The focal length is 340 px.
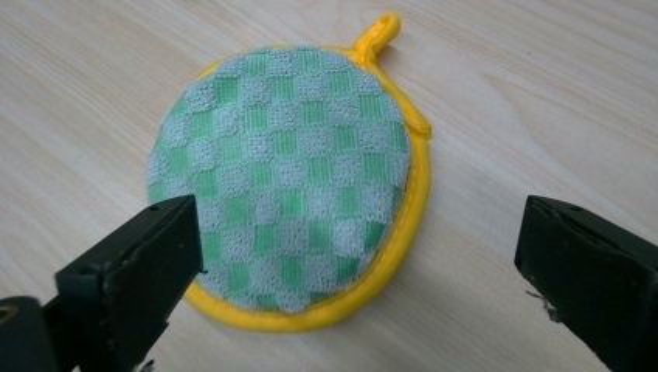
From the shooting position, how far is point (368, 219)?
0.120 m

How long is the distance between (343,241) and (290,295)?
2.7cm

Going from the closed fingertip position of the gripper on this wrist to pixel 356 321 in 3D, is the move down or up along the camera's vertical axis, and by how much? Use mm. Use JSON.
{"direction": "down", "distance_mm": 51}

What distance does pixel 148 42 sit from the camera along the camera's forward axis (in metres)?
0.182

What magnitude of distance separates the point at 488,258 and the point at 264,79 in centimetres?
11.9

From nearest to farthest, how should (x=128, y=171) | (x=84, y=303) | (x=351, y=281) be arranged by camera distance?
(x=84, y=303)
(x=351, y=281)
(x=128, y=171)

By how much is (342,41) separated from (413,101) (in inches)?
1.92

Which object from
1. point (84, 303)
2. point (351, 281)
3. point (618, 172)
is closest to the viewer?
point (84, 303)

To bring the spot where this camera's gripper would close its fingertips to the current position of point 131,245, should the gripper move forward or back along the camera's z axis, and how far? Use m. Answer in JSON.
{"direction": "back", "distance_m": 0.048}

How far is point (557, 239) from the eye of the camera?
2.95 inches

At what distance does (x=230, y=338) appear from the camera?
144 millimetres

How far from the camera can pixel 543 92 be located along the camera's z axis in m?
0.158

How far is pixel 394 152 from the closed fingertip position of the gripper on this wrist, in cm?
2.8

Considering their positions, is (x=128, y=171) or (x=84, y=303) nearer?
(x=84, y=303)

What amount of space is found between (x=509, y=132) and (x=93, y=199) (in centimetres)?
20.2

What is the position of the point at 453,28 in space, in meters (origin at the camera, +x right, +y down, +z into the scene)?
(0.063, -0.079, 0.169)

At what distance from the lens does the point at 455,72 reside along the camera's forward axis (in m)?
0.164

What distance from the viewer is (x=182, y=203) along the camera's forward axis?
0.082 meters

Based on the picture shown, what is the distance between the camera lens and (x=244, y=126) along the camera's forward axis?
132 mm

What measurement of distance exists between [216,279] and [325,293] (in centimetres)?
4.0

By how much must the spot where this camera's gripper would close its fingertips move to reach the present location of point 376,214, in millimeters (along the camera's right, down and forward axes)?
(8, 4, 8)

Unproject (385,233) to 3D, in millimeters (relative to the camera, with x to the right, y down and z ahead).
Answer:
(21, 18, 124)

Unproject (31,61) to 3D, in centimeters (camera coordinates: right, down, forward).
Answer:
(-16.5, -6.9, 18.6)

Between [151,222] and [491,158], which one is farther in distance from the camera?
[491,158]

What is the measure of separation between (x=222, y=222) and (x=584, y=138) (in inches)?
6.33

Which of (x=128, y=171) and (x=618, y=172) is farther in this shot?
(x=128, y=171)

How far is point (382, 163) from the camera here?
0.408 ft
